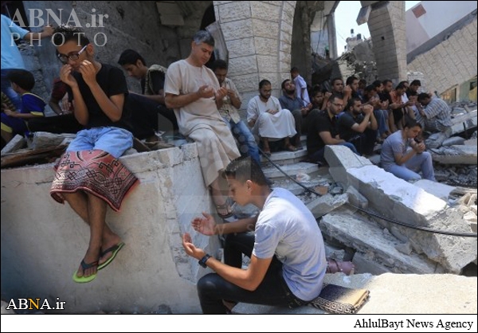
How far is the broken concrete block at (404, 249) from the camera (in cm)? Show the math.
Endpoints: (395, 245), (412, 251)
Actual span ≈ 16.9 cm
Span in pixels = sqrt((412 - 395)^2 + (251 - 245)^2) = 18 px
Focal length ≈ 280 px
Depth = focal length * actual span / span in pixels = 280 * 16.9 / 18 = 262.9 cm
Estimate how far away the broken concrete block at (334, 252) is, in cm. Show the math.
Endpoints: (324, 246), (344, 254)
Actual span ≈ 20.7 cm
Span in pixels = sqrt((344 - 324)^2 + (254 - 246)^2) = 22 px
Depth = focal length * actual span / span in pixels = 280 * 20.7 / 22 = 263.5 cm
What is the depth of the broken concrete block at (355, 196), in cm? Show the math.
Endpoints: (346, 189), (367, 207)
Actual span ≈ 28.7 cm
Span in pixels = sqrt((367 - 346)^2 + (207 - 189)^2) = 28 px
Depth = focal length * actual span / span in pixels = 280 * 28.7 / 28 = 287.0 cm
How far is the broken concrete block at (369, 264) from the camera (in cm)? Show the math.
Endpoints: (355, 254), (391, 272)
Actual span ≈ 36.8 cm
Span in pixels = sqrt((391 - 355)^2 + (272 - 254)^2) = 40 px
Depth = focal length * actual span / span in pixels = 280 * 36.8 / 40 = 257.6 cm
